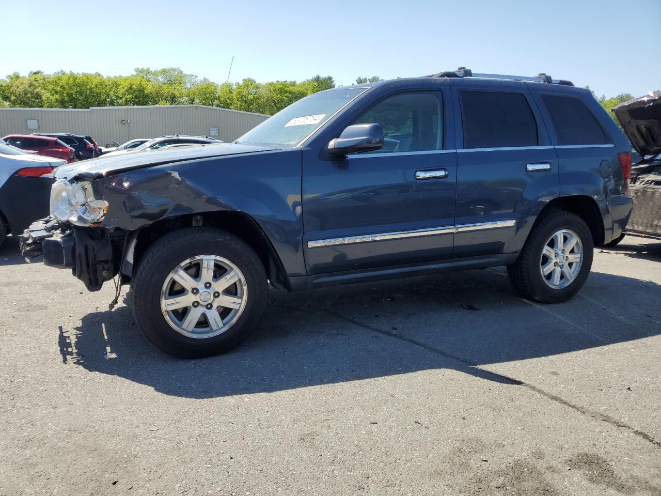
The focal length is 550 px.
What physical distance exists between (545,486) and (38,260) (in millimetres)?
6366

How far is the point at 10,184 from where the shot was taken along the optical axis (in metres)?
6.57

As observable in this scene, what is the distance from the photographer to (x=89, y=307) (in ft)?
15.6

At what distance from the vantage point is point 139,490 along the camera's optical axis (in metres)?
2.32

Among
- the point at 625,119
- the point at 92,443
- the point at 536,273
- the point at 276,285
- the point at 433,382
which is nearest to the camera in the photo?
the point at 92,443

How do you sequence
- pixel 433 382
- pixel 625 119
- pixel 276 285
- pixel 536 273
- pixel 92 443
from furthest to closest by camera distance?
pixel 625 119
pixel 536 273
pixel 276 285
pixel 433 382
pixel 92 443

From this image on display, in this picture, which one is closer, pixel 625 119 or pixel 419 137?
pixel 419 137

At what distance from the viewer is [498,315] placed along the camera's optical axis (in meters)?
4.75

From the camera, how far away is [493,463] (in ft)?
8.36

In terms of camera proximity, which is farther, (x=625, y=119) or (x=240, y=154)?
(x=625, y=119)

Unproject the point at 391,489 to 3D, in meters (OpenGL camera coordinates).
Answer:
(0.26, -1.03, -2.35)

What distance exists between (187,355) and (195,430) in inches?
36.9

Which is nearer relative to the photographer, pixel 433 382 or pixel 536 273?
pixel 433 382

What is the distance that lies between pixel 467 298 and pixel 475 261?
0.69 meters

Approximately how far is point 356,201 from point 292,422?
1733 mm

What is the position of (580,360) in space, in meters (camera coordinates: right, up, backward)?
(1.71, -0.77, -3.78)

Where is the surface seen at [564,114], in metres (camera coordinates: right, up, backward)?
(2.15, 1.22, -5.07)

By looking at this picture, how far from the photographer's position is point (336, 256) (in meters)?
4.05

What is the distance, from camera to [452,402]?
123 inches

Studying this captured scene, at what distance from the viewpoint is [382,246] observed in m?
4.17

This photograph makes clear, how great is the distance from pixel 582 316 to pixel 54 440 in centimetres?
409

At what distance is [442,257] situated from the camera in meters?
4.49

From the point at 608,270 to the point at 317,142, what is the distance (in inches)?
177
